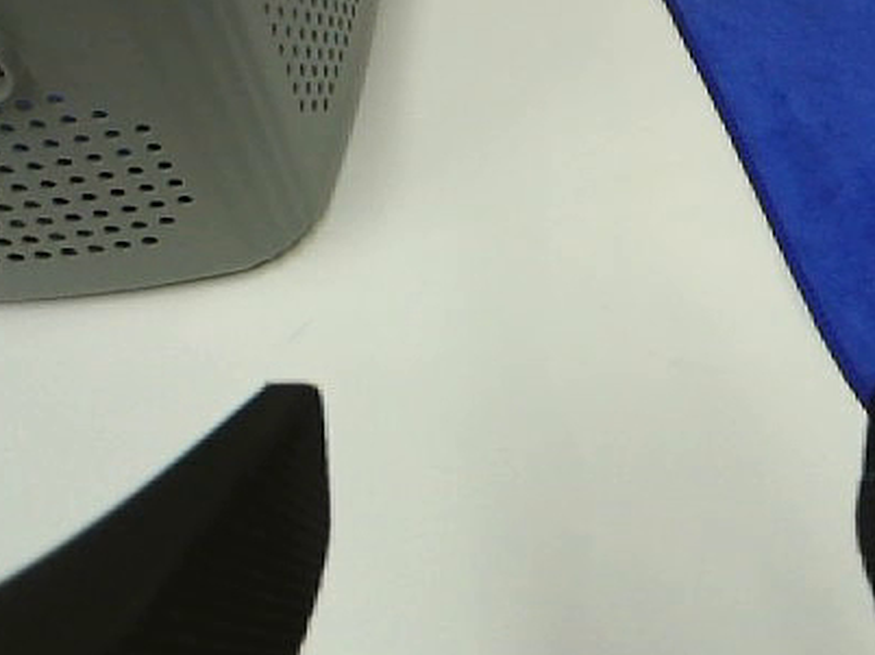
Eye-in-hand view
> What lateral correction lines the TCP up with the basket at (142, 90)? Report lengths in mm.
Left: 148 mm.
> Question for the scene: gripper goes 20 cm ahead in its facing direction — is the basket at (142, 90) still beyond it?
Yep.
